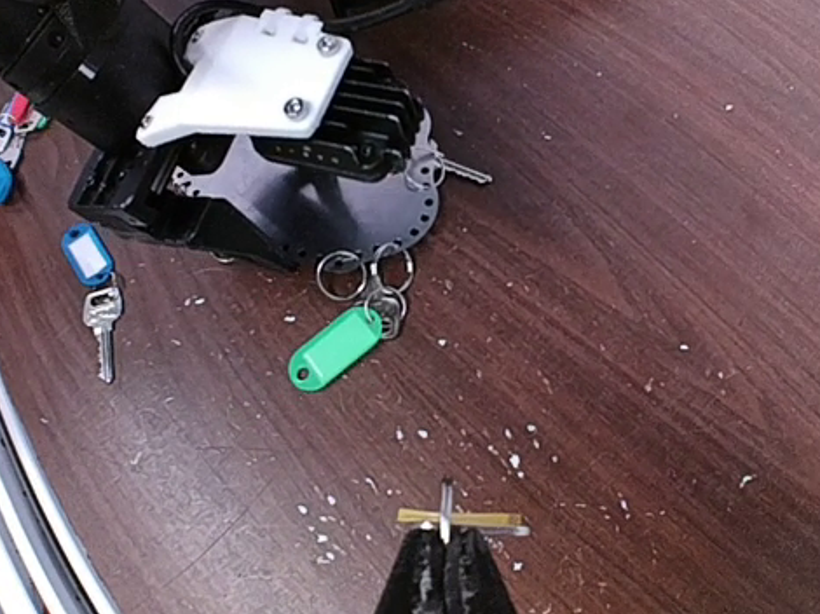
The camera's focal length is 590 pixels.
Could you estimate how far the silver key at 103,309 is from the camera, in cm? About 28.0 cm from the camera.
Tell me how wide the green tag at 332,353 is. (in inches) Close to 0.8 in.
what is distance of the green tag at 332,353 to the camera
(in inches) That's 10.1 in.
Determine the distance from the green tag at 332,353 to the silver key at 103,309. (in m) Somewhere around 0.133 m.
